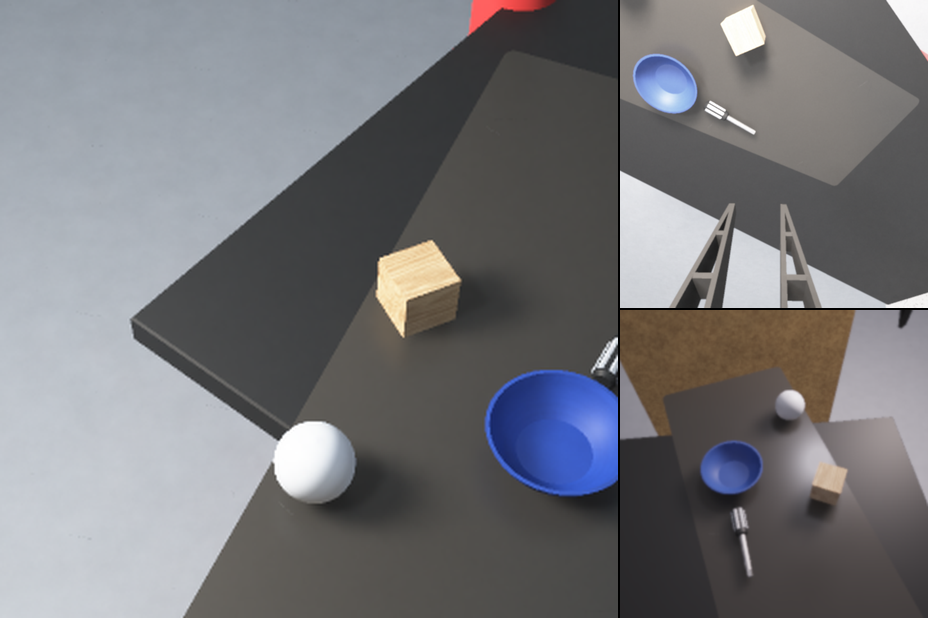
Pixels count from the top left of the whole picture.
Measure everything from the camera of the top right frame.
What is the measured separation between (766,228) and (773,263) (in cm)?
202.4

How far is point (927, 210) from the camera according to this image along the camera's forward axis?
2.170ft

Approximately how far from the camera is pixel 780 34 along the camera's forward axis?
0.390 metres

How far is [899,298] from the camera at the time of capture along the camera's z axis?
3.390 feet

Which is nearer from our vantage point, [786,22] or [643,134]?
[786,22]

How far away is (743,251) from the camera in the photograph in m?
2.388

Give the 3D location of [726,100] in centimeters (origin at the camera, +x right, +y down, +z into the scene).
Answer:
(-9.1, -10.3, 46.5)

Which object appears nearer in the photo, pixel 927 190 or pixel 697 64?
pixel 697 64

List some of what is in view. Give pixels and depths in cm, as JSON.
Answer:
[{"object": "screwdriver", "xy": [724, 115], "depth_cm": 46.5}, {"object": "bowl", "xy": [665, 83], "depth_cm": 44.2}, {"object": "cube", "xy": [744, 30], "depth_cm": 34.5}]

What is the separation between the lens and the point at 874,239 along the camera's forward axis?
0.755 m

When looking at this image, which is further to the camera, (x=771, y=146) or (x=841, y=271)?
(x=841, y=271)

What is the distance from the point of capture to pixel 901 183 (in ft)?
1.962

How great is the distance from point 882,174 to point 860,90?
0.773 feet

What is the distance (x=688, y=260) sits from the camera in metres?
2.529

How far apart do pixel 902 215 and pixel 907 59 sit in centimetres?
45.1

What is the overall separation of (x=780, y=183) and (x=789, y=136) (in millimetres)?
145

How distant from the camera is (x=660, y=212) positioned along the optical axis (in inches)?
79.46

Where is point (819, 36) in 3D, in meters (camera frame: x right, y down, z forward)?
(0.074, -0.191, 0.392)
